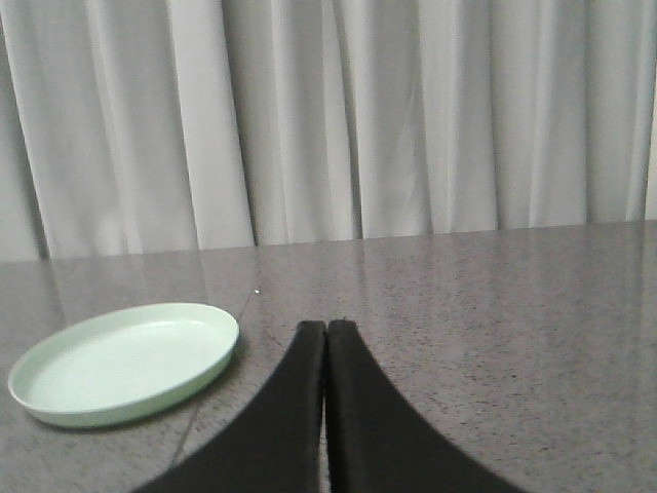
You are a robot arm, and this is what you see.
Along the line the hand is pointing, how far ahead of the fingertips does the plate at (123,361) lie? (Unit: millimeters) No need to be exact.
~294 millimetres

In the image from the wrist camera, what shift lines the gripper up on the plate at (123,361)? (Unit: millimeters) No need to be exact.
183 millimetres left; 209 millimetres down

